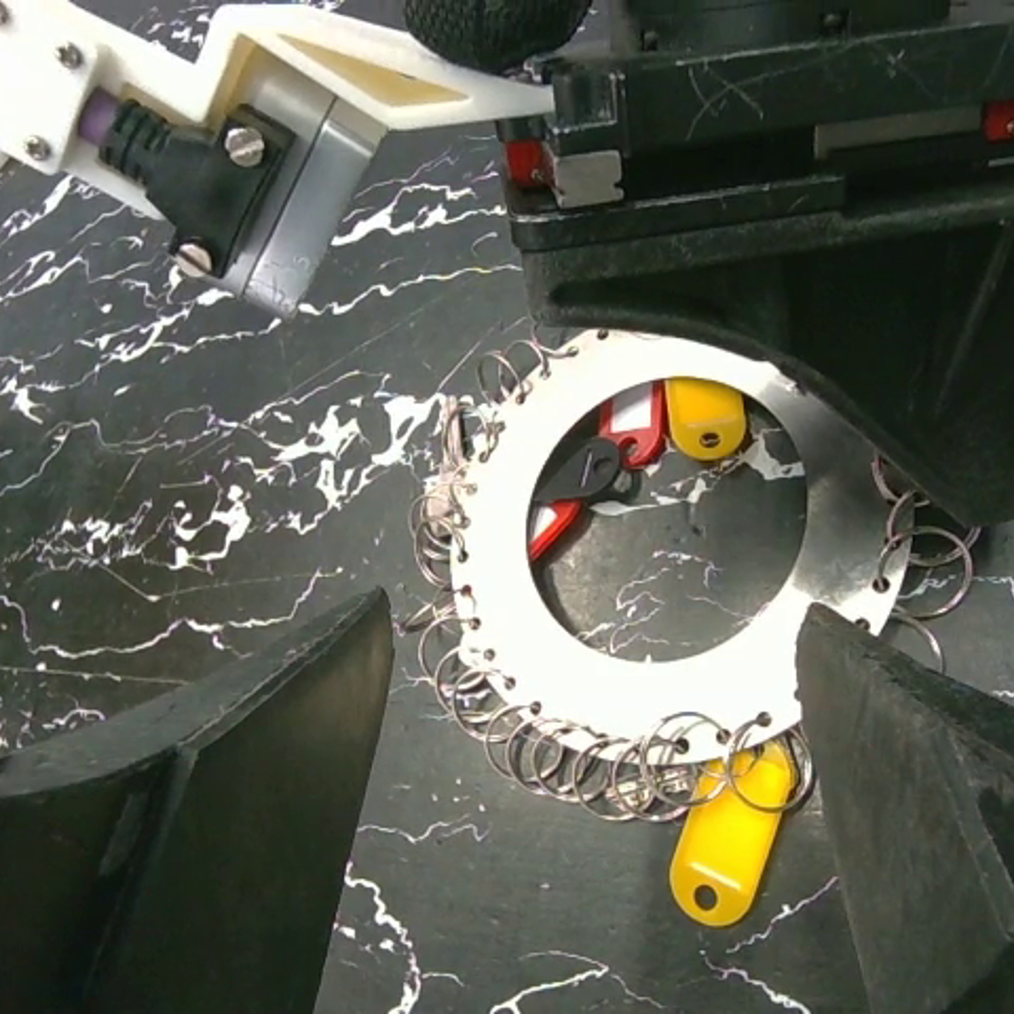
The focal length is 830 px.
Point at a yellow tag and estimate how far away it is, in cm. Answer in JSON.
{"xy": [708, 423], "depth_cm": 24.3}
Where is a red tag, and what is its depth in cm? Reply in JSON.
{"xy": [634, 412], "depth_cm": 26.1}
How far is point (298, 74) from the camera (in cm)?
12.2
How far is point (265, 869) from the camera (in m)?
0.10
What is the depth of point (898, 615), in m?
0.21
